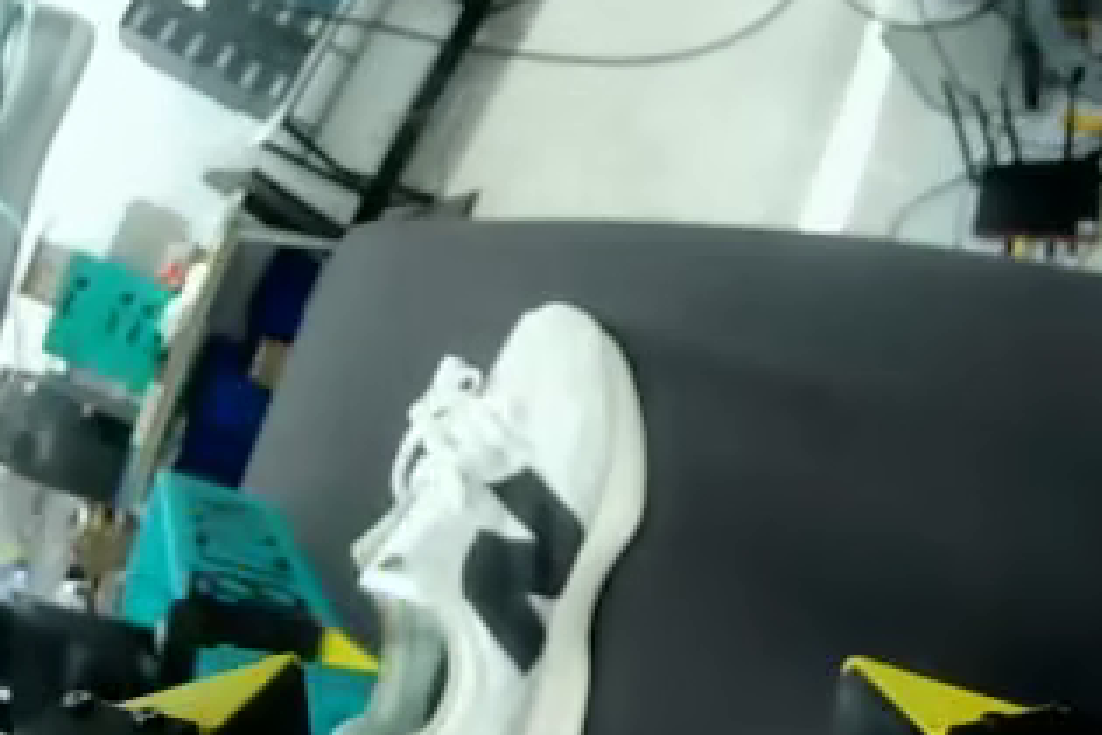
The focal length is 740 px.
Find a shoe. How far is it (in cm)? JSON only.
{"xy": [509, 530], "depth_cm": 35.9}
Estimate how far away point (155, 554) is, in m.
0.79
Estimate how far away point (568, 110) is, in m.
2.35
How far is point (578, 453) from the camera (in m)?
0.37
